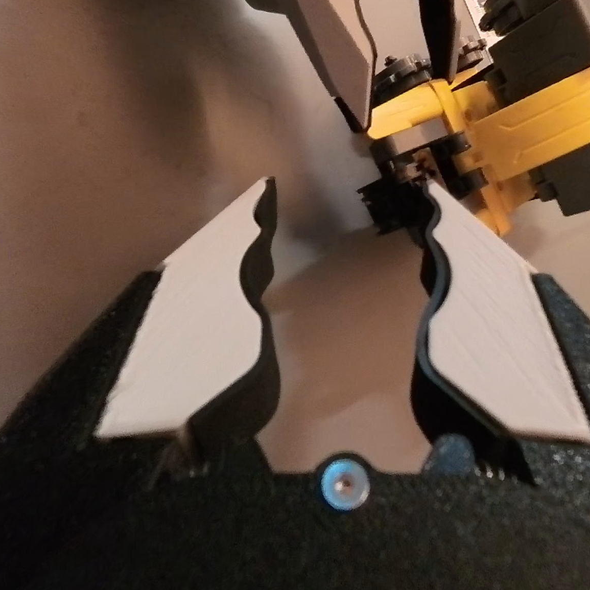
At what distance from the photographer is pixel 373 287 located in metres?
0.22

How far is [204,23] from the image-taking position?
0.605 ft

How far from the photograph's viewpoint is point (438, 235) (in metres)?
0.10

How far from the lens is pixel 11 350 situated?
0.546 feet

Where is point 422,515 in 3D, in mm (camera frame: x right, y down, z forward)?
(16, 25, 53)

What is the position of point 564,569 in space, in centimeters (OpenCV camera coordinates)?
(3.0, 2.9, 4.7)

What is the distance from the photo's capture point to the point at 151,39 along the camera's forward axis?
177mm

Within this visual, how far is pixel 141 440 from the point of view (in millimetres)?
70

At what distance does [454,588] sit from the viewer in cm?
4.8

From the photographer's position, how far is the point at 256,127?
0.20 meters

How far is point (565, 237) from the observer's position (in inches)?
10.96

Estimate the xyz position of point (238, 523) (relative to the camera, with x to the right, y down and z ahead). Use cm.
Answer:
(-0.5, 2.5, 5.6)
